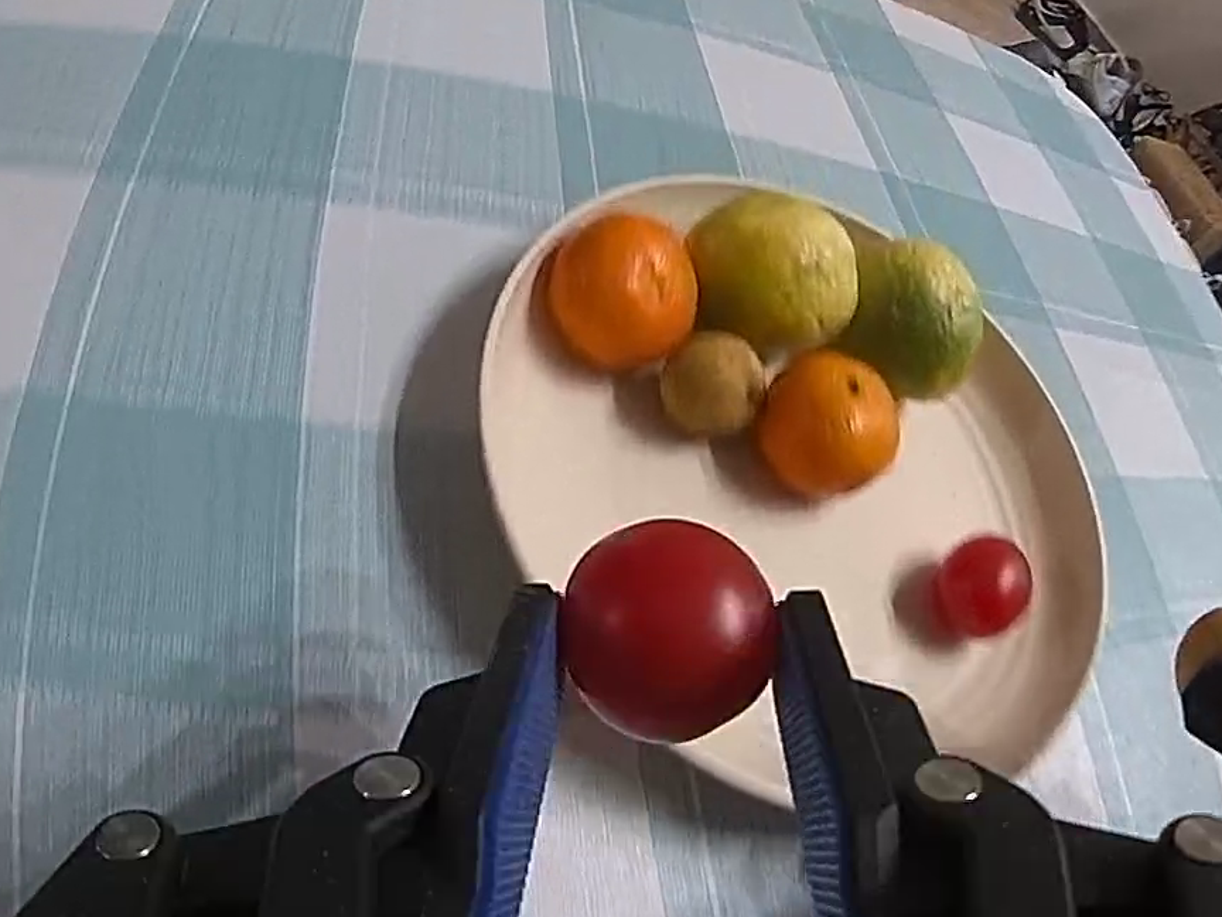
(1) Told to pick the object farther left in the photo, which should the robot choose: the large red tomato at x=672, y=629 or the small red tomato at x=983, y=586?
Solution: the large red tomato
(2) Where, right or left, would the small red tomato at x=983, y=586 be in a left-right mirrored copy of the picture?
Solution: left
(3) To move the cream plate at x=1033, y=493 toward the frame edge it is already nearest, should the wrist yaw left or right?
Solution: left
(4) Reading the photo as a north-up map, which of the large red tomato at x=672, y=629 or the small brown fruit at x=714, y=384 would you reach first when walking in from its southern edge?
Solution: the large red tomato
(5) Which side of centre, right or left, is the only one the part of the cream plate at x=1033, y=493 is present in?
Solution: right
